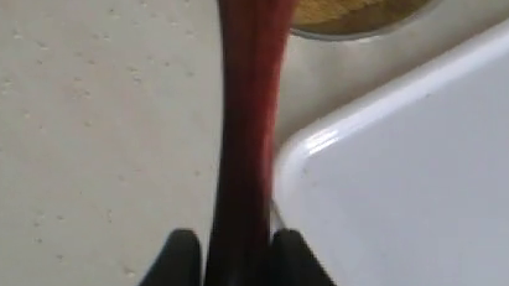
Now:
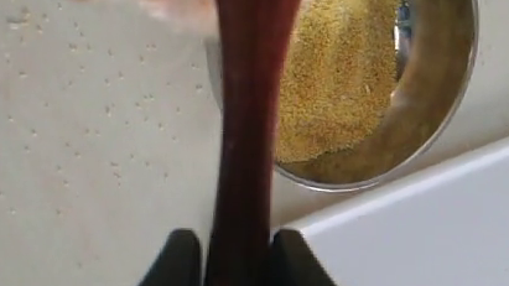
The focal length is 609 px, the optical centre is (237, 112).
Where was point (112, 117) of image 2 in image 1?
[118, 20]
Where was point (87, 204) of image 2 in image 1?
[114, 116]
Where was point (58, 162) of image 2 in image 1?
[75, 76]
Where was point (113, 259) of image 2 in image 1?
[154, 169]
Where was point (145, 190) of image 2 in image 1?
[171, 93]
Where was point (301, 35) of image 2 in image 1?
out of view
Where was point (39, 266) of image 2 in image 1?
[81, 184]
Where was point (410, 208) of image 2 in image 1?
[490, 75]
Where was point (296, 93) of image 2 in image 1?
out of view
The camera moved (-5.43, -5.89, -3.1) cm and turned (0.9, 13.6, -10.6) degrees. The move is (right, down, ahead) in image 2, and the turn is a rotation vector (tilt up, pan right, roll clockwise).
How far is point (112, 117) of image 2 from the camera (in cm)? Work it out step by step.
In image 1: (118, 20)
Lens distortion: small
Corrected for the turn = (118, 20) rotated by (-0.9, -13.6, 10.6) degrees = (-21, -13)
Disparity in x = -21 - 112 = -133 px
Pixels from centre = -21 - 237 = -258 px
Depth = (focal length * move right - pixels from centre * move ahead) / disparity = (609 * (-5.43) - (-258) * (-3.1)) / (-133) = (-3306.87 - 799.8) / (-133) = -4106.67 / (-133) = 30.9 cm
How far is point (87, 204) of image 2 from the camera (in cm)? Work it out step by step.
In image 1: (114, 116)
Lens distortion: small
Corrected for the turn = (114, 116) rotated by (-0.9, -13.6, 10.6) degrees = (-46, 88)
Disparity in x = -46 - 87 = -133 px
Pixels from centre = -46 - 237 = -283 px
Depth = (focal length * move right - pixels from centre * move ahead) / disparity = (609 * (-5.43) - (-283) * (-3.1)) / (-133) = (-3306.87 - 877.3) / (-133) = -4184.17 / (-133) = 31.5 cm
